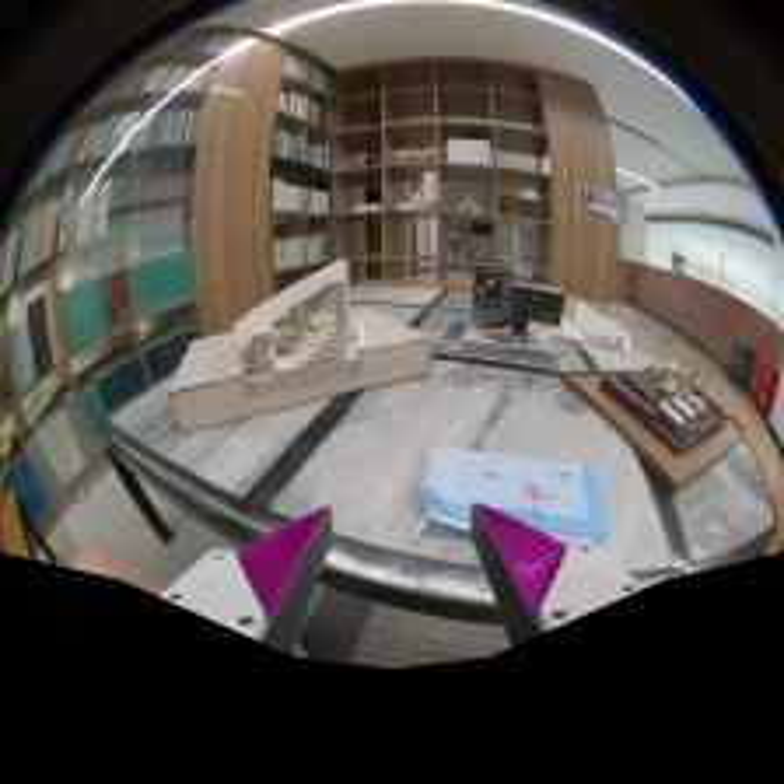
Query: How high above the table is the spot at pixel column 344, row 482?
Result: 0 mm
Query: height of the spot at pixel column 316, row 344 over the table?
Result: 107 mm
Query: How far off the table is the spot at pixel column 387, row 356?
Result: 60 mm
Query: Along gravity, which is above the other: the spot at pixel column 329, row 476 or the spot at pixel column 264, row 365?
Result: the spot at pixel column 264, row 365
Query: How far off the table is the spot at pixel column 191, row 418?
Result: 26 mm
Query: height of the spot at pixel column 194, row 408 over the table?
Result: 42 mm
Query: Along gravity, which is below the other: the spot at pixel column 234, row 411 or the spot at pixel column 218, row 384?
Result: the spot at pixel column 234, row 411
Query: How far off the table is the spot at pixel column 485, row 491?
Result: 15 mm
